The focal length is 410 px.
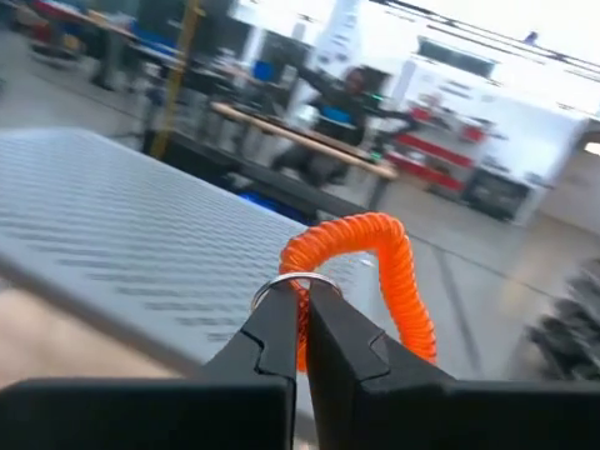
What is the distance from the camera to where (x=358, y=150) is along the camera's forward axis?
2.784 m

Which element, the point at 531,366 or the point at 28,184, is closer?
the point at 28,184

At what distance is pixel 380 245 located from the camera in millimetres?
116

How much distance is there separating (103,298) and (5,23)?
5666mm

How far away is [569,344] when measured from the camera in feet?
8.723

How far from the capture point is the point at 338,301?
0.091 m

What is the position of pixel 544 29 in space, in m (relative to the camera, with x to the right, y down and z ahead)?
(2.406, -1.938, 4.244)

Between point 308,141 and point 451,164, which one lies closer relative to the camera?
point 308,141

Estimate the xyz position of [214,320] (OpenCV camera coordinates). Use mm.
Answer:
(-41, 46, 191)

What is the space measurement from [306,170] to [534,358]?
6.836 ft

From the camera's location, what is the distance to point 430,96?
4.657 metres

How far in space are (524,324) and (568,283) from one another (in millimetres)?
521

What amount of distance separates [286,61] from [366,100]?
145.3 cm

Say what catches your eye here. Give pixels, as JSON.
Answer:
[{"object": "small metal ring", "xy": [300, 276]}, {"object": "orange coiled cord", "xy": [380, 230]}]

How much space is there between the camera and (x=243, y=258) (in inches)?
10.54

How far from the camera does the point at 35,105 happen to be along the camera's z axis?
3773mm

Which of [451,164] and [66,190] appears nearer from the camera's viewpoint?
[66,190]

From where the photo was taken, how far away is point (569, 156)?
4.713 meters
